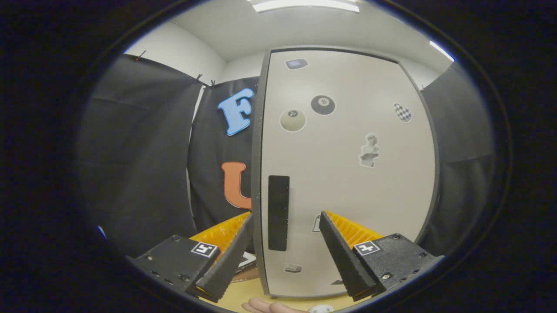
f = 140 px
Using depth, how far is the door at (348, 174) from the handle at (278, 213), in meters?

0.131

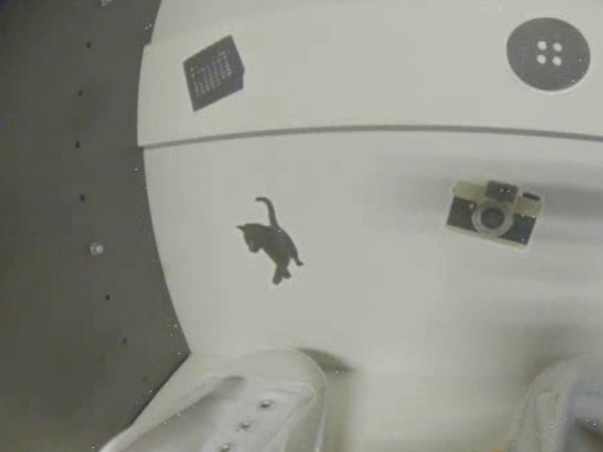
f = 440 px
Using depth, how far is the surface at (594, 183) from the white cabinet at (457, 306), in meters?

0.104

